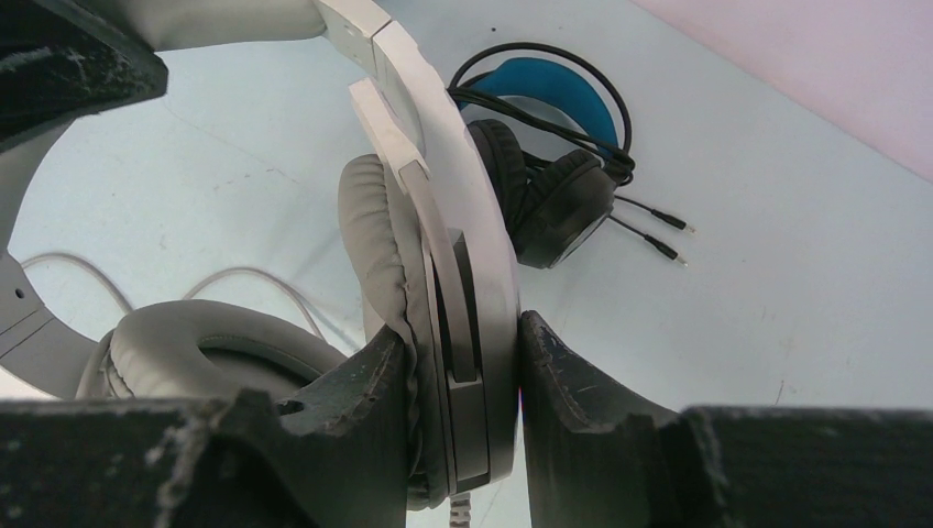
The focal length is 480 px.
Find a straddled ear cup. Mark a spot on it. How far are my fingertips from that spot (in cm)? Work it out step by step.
Where the fingertips would meet: at (468, 321), depth ≈ 14.9 cm
Straddled ear cup: at (380, 230), depth ≈ 12.6 cm
Forward = object depth - fingertip depth = 12.6 - 14.9 = -2.3 cm
Right of the fingertips ≈ -2.3 cm
Down from the fingertips ≈ -2.7 cm
Distance = √(forward² + right² + down²) = √((-2.3)² + (-2.3)² + (-2.7)²) = 4.2 cm
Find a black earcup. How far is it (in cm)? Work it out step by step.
Location: (494, 136)
Opposite edges: (487, 120), (521, 207)
Size in pixels = √((521 - 487)² + (207 - 120)²) = 93 px
True size ≈ 7.0 cm
Distance = focal length · true size / size in pixels = 480 · 7.0 / 93 = 36.1 cm
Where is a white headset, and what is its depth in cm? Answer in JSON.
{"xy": [423, 230], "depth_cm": 11.8}
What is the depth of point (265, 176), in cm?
41.0
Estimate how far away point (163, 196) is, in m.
0.392
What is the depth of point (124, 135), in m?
0.402
